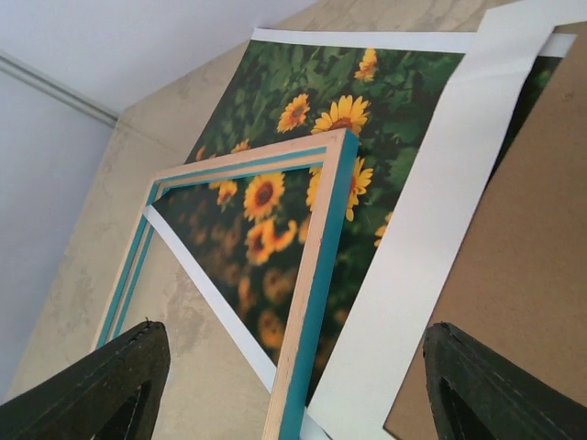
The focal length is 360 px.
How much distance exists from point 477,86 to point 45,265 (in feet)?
2.818

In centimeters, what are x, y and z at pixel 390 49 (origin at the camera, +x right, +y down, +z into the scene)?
(8.2, -14.2, 30.2)

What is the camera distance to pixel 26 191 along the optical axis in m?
0.737

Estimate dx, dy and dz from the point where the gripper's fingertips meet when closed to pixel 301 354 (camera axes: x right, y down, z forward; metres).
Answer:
(0.004, 0.058, 0.143)

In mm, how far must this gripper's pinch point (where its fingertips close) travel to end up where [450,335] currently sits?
38

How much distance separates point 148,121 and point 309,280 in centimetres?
55.4

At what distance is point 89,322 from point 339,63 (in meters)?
0.497

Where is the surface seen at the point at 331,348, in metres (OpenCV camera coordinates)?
(0.025, 0.088, 0.241)

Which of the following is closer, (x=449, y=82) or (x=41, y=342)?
(x=449, y=82)

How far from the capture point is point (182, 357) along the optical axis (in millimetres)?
347

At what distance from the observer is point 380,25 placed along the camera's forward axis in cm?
32.2

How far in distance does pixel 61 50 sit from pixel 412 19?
64.3 centimetres

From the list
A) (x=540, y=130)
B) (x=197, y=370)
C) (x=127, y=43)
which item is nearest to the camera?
(x=540, y=130)

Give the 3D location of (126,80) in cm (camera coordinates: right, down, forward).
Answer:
(-32.5, -26.8, 69.1)

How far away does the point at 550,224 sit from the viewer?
17.7 cm

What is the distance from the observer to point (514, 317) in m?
0.174

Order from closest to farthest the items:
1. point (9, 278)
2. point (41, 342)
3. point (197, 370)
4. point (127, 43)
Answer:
point (197, 370) → point (127, 43) → point (41, 342) → point (9, 278)

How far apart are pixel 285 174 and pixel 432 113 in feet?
0.459

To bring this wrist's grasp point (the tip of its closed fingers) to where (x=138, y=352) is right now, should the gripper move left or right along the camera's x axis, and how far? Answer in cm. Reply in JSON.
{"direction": "left", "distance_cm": 3.5}

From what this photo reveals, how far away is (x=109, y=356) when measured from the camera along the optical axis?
0.071m

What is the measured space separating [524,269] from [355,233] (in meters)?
0.109

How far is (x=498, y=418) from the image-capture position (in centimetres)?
6.2

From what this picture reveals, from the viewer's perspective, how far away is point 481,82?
22.7cm

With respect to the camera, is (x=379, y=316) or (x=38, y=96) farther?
(x=38, y=96)

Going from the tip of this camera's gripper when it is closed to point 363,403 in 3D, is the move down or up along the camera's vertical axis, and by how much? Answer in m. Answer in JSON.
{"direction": "down", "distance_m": 0.075}

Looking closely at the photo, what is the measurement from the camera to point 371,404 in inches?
8.08

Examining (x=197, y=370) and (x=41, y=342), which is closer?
(x=197, y=370)
